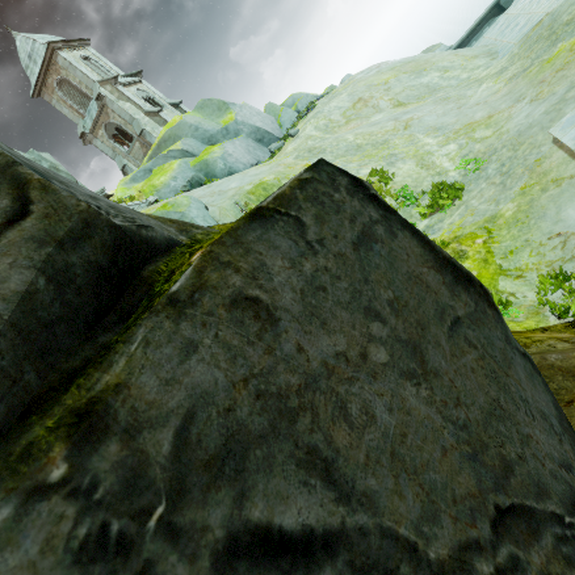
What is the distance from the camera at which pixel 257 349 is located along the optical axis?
3.63 feet

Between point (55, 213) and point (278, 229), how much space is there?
0.68 m

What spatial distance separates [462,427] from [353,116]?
22.2 metres

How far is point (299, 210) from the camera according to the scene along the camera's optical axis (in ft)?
4.80

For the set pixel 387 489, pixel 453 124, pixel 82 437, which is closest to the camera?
pixel 82 437

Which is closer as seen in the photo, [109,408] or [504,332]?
[109,408]

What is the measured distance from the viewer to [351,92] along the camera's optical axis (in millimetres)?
23260

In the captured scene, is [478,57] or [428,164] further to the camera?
[478,57]

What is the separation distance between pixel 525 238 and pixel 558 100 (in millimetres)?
4943

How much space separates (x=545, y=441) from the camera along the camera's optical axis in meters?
1.63

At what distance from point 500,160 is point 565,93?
2113mm

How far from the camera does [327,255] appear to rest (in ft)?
4.61

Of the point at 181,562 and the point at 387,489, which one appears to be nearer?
the point at 181,562

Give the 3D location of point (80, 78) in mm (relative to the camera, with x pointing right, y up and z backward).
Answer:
(-18373, 18627, -33735)

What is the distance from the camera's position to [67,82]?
34285 mm

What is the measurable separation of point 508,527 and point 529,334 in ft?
14.3

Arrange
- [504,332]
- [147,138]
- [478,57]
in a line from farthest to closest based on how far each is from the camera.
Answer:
[147,138] > [478,57] > [504,332]

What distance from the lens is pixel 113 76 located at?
108 feet

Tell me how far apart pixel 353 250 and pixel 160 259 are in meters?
0.67

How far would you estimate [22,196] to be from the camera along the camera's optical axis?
1.00m

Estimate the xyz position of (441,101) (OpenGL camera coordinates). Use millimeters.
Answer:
(6143, 7525, -16679)

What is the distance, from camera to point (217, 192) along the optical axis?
56.0 feet

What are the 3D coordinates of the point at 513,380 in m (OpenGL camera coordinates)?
(0.84, -0.33, -1.73)
